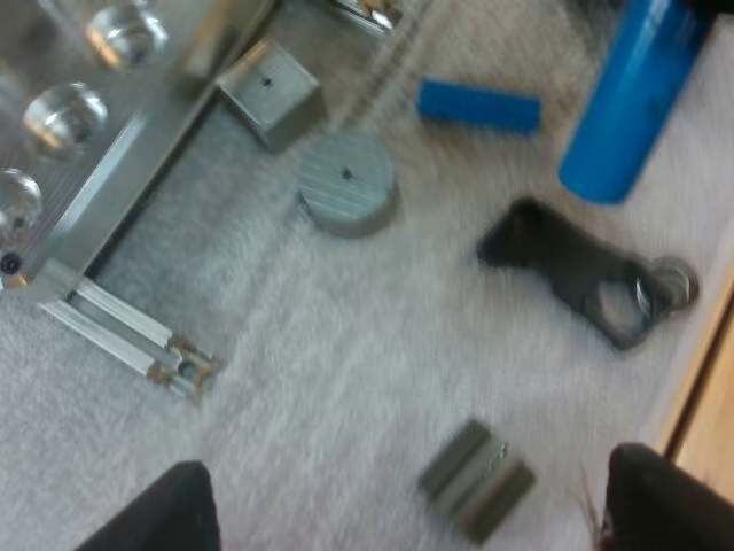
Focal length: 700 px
> If the grey disc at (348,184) and the blue cylinder at (661,37) were lined up directly in front of the lens without changing how far each is from it, which would stay fully visible, the blue cylinder at (661,37) or the grey disc?
the blue cylinder
> Turn the photo upside down with a half-turn. Is the blue cylinder at (661,37) then to the left or right of the grey disc?
left
> To shift a digital zoom from framing the blue cylinder at (661,37) to framing the grey disc, which horizontal direction must the view pan in the image, right or left?
left
